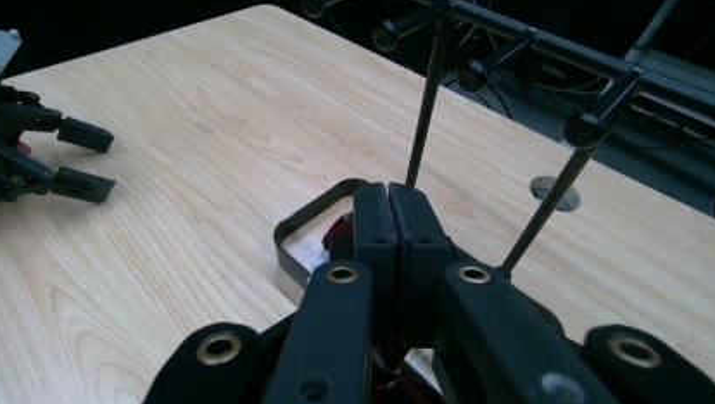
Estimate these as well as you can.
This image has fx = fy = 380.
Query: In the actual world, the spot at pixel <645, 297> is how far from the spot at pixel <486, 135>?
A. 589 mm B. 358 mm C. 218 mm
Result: C
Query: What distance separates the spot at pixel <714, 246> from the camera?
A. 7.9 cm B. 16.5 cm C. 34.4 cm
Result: C
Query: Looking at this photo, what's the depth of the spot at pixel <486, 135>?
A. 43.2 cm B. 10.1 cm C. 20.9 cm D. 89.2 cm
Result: A
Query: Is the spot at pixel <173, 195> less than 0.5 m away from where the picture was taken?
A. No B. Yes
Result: B
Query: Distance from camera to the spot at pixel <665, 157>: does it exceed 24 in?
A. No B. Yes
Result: B
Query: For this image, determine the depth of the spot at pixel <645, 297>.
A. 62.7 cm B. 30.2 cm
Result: B
